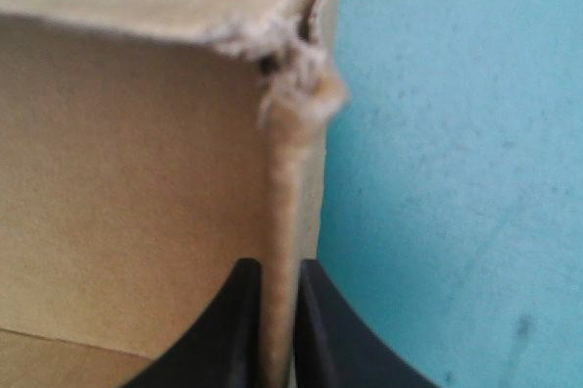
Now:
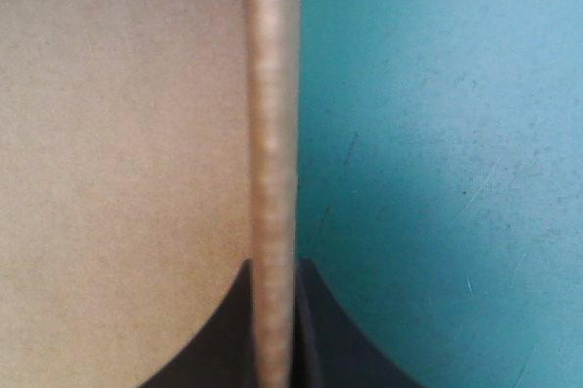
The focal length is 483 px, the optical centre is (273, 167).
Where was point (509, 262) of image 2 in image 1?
[353, 235]
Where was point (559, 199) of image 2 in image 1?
[420, 157]
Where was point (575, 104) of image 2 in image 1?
[450, 35]
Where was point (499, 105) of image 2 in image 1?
[360, 30]
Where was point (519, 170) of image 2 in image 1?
[376, 118]
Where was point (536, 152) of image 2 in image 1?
[398, 95]
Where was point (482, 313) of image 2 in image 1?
hidden
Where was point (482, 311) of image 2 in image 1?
hidden
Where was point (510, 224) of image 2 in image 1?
[359, 187]
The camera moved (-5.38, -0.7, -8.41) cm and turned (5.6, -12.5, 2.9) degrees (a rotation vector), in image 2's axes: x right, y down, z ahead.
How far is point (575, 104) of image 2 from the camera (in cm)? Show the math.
Same point in image 1: (450, 35)
Lens distortion: small
With the camera's turn undone = (450, 35) rotated by (-5.6, 12.5, -2.9) degrees = (569, 61)
Disparity in y = 61 - 104 = -43 px
Pixels from centre = 61 - 167 = -106 px
Depth = (focal length * move down - pixels from centre * move ahead) / disparity = (483 * (-0.7) - (-106) * (-8.41)) / (-43) = (-338.1 - 891.46) / (-43) = -1229.56 / (-43) = 28.6 cm
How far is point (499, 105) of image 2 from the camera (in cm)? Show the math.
Same point in image 1: (360, 30)
Lens distortion: small
With the camera's turn undone = (360, 30) rotated by (-5.6, 12.5, -2.9) degrees = (465, 66)
Disparity in y = 66 - 105 = -39 px
Pixels from centre = 66 - 167 = -101 px
Depth = (focal length * move down - pixels from centre * move ahead) / disparity = (483 * (-0.7) - (-101) * (-8.41)) / (-39) = (-338.1 - 849.41) / (-39) = -1187.51 / (-39) = 30.4 cm
